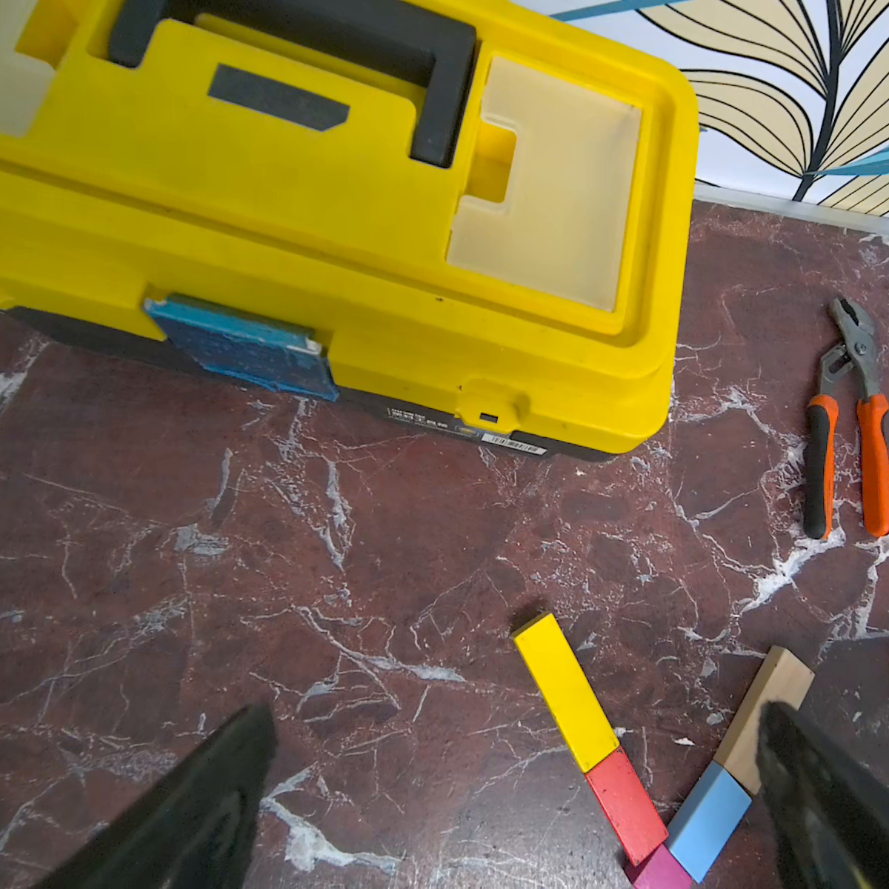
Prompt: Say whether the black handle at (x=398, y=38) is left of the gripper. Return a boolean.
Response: true

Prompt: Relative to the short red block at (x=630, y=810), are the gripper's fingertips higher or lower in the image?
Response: The gripper's fingertips are higher in the image.

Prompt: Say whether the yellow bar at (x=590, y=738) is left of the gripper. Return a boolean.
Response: false

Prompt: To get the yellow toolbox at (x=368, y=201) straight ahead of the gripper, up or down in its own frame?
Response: Move the gripper up.

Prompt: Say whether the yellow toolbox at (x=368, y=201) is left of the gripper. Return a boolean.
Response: true

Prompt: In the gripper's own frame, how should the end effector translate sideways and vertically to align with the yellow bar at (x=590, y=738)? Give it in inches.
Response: Aligning the claw with the yellow bar at (x=590, y=738) in the gripper's frame takes 2.0 in right and 8.5 in down.

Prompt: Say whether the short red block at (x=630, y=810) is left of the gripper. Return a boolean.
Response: false

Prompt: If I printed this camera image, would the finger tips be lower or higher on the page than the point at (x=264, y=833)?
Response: In the camera image, the finger tips appear higher than the point at (x=264, y=833).

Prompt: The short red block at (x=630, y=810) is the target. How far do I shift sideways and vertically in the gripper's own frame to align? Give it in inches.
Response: It's 2.9 in right and 9.9 in down.

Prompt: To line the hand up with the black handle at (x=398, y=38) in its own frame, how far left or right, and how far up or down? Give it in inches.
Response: Move the gripper 1.8 in left and 5.3 in up.

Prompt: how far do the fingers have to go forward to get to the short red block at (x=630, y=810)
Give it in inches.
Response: About 4.8 in along the axis.

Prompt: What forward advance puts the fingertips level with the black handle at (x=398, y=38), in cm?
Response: About 18.7 cm, forward only.

